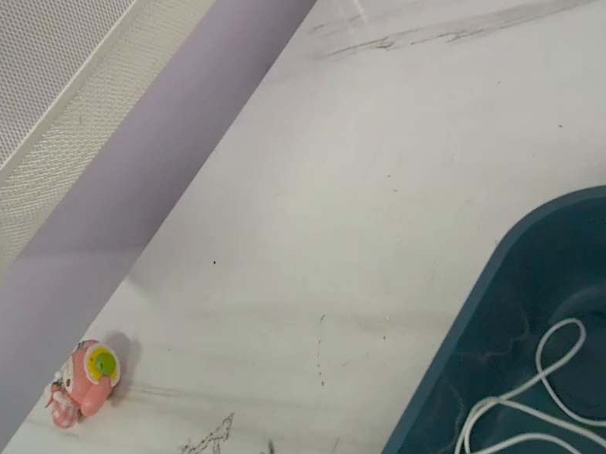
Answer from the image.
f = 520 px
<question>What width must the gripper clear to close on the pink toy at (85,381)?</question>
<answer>0.041 m.</answer>
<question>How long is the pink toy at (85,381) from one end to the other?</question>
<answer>0.063 m.</answer>
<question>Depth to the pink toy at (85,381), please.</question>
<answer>0.380 m.</answer>
